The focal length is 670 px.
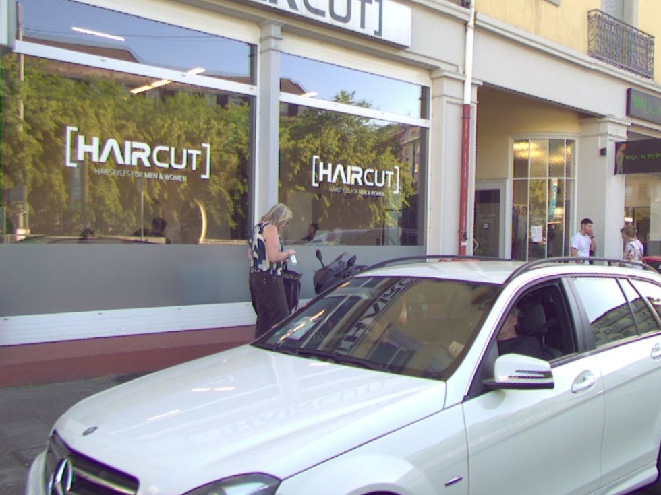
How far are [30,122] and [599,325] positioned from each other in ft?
31.0

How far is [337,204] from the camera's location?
44.4 ft

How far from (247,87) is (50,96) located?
5040 millimetres

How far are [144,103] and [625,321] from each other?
9736 mm

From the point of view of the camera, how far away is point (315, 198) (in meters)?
14.0

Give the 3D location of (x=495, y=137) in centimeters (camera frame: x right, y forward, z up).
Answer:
(328, 1325, 211)

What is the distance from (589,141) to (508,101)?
5.58 feet

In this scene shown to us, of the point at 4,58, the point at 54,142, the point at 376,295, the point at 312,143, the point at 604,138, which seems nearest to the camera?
the point at 376,295

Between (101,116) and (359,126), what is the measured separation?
188 inches

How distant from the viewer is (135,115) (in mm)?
11889

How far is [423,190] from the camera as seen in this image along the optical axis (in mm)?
9672

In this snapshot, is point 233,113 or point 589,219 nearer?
point 233,113

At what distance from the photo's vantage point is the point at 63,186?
11119mm

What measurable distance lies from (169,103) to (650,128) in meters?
9.85

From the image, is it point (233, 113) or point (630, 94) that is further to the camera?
point (630, 94)

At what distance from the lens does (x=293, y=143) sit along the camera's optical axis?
13.6 meters

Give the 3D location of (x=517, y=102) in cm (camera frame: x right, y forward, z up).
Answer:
(362, 1288, 269)

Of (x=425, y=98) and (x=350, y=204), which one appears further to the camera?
(x=350, y=204)

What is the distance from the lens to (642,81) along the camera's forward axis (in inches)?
517

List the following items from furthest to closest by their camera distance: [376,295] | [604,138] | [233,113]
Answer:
[604,138] → [233,113] → [376,295]

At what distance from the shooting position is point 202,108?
12.7 meters

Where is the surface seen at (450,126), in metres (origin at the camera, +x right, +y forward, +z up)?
(1.70, 9.47, 1.64)

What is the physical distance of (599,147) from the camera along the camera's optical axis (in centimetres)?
1264
